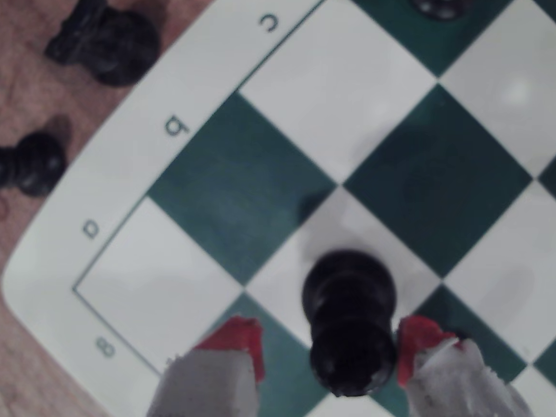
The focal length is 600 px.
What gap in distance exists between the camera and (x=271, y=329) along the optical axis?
0.515 ft

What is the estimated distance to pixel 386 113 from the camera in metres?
0.149

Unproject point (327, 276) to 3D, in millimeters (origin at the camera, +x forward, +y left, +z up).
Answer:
(143, -12, -16)

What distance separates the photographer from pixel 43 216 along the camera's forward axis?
0.162 metres

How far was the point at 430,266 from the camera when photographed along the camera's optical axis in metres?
0.151

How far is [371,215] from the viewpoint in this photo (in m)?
0.152

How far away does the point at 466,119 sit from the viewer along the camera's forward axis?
0.147 m

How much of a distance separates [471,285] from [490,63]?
0.197 ft

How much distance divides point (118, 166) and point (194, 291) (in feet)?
0.133

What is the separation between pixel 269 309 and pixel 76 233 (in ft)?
0.196

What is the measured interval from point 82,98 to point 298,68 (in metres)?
0.063

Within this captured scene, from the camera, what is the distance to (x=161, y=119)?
0.511 feet

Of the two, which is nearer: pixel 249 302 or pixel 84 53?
pixel 84 53

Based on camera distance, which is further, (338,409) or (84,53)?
(338,409)

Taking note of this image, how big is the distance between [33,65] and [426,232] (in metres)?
0.125

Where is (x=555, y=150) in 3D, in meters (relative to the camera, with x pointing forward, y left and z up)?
(0.145, -0.074, 0.016)

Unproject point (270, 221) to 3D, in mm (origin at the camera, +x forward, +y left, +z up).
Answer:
(155, 2, -3)

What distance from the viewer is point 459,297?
0.151 metres

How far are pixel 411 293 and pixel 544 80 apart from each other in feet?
0.225

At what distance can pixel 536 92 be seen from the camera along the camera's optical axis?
5.69 inches
